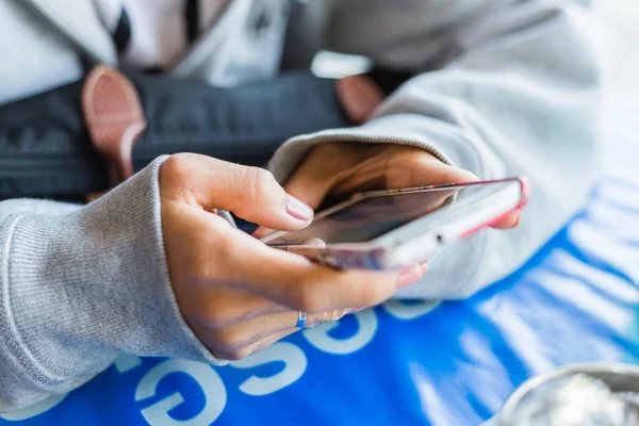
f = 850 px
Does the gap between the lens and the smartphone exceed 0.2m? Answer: Yes
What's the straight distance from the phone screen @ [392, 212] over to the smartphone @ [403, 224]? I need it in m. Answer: That's roughly 0.041m.
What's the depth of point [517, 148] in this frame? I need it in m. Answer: Its depth is about 0.593m.
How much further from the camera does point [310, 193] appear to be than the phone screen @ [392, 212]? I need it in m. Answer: About 0.094m.
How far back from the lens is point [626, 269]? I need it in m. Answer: Maybe 0.610m.
